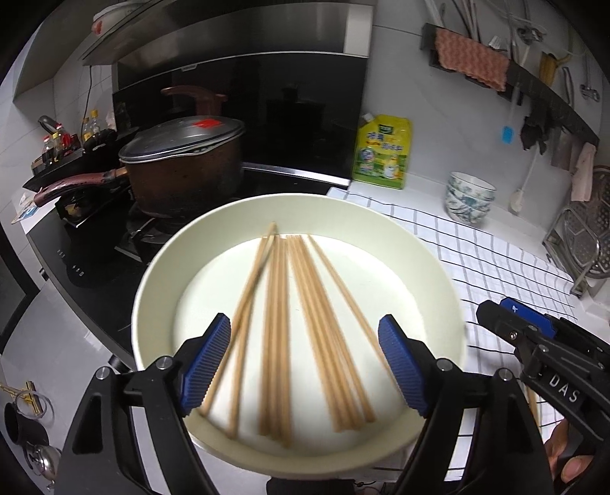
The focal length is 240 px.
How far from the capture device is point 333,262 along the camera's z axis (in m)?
0.284

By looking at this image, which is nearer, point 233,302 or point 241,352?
point 241,352

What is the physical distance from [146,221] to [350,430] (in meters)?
0.342

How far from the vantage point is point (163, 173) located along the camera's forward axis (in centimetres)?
23.0

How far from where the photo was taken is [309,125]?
1.492 feet

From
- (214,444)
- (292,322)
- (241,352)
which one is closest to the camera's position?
(214,444)

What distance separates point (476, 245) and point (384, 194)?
236mm

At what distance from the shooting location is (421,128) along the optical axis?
1.453ft

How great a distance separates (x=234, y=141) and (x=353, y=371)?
11.77 inches

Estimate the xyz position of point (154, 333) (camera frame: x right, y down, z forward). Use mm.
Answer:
(-128, 67, 161)

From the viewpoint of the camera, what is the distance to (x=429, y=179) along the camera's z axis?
511 mm

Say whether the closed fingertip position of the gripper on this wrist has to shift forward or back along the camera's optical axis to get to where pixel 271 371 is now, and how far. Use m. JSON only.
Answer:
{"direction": "forward", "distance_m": 0.047}

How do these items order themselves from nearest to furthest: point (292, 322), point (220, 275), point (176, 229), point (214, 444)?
1. point (214, 444)
2. point (292, 322)
3. point (220, 275)
4. point (176, 229)

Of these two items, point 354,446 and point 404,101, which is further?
point 404,101

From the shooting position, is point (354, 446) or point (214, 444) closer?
point (214, 444)

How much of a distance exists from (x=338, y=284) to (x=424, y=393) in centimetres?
19.5

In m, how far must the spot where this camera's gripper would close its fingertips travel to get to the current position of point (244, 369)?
0.094

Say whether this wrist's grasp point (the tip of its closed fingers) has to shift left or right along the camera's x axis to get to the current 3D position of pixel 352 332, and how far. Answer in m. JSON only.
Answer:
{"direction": "right", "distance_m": 0.046}

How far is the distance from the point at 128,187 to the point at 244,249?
0.466 m

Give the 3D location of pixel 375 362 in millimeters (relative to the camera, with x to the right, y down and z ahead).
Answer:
(65, 98, 191)

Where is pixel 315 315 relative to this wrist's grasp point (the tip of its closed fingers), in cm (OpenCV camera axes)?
(1.0, 2.4, 9.1)

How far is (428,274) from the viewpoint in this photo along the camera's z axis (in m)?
0.227

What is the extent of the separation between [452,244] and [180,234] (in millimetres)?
429

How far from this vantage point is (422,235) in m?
0.379

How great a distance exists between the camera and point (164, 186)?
0.241 meters

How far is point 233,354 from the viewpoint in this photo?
0.616 ft

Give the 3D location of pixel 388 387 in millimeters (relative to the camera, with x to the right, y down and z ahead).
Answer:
(73, 116, 172)
